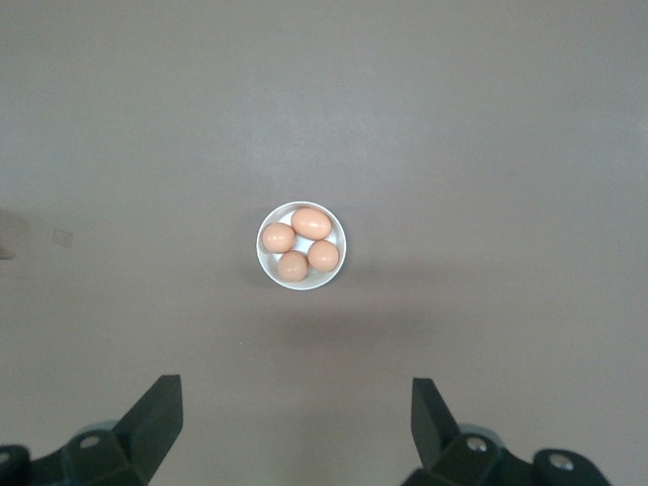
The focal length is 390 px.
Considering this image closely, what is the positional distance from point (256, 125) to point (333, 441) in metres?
0.494

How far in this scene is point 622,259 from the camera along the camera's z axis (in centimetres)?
56.9

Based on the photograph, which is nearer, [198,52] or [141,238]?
[198,52]

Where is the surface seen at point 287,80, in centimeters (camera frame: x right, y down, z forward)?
(-5.5, -22.6, 53.9)

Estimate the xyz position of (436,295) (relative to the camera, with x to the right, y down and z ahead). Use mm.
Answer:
(163, 75, 579)

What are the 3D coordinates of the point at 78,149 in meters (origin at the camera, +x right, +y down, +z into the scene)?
(-0.354, -0.136, 0.554)

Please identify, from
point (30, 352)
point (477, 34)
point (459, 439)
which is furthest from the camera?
point (30, 352)

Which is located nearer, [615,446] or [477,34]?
[477,34]

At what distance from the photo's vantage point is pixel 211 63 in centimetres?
53.6

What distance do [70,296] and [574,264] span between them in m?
0.750

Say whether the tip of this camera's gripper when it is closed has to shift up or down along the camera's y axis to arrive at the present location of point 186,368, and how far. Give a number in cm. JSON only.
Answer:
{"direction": "down", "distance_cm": 12.9}

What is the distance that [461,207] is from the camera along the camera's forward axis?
0.561 m

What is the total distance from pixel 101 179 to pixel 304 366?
1.321ft

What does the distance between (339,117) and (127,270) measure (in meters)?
0.382

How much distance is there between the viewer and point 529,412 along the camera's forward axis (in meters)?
0.602

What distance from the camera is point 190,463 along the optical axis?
24.37 inches

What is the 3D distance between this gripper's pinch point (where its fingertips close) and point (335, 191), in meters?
0.418

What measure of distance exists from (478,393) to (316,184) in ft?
1.319

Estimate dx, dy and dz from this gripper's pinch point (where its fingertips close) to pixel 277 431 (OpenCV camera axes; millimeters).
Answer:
(-65, 233, 446)

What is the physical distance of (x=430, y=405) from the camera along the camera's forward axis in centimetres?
12.5

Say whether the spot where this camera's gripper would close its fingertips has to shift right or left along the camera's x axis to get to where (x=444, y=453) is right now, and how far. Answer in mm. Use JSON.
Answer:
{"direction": "right", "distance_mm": 43}

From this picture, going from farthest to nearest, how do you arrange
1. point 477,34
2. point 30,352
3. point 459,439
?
point 30,352 > point 477,34 > point 459,439

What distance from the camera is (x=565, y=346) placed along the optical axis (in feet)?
1.929

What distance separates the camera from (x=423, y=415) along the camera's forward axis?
128 mm

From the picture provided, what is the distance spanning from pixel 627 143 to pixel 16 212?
0.881m

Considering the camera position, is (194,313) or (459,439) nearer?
(459,439)

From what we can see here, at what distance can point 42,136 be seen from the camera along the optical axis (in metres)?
0.551
